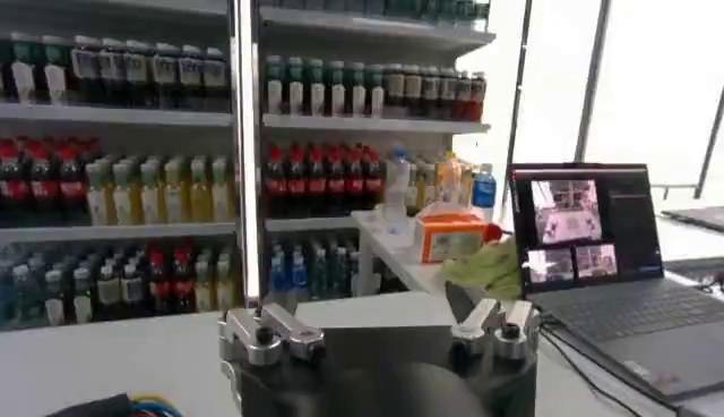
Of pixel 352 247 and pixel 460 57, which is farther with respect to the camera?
pixel 460 57

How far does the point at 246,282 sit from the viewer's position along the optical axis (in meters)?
1.232

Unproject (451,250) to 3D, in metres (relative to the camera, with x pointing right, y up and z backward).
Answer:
(0.188, -0.078, -0.826)

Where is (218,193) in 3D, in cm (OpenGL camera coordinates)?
(-49.3, 7.4, -124.9)

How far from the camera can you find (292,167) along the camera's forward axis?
132.0 centimetres

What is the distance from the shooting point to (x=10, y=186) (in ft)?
3.548

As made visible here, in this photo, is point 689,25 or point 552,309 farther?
point 689,25

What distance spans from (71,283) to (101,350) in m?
0.964

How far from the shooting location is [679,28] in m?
2.326

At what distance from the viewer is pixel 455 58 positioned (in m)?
1.728

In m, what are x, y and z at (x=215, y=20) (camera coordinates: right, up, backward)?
(-0.516, 0.663, -1.270)

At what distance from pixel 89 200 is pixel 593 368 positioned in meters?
1.353

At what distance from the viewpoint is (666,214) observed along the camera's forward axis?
141.5cm

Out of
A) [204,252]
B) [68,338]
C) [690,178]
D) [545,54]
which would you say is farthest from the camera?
[690,178]

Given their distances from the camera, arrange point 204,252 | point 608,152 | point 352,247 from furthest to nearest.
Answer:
point 608,152, point 352,247, point 204,252

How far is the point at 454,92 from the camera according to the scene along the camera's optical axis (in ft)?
4.736

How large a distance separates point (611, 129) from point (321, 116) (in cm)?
205.9

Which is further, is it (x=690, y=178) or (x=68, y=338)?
(x=690, y=178)

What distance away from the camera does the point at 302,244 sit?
60.62 inches

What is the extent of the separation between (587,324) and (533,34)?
80.31 inches

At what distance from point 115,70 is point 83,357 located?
0.993 m

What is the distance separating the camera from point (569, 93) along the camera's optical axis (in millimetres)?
2281

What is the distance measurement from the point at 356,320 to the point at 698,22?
3.076 metres
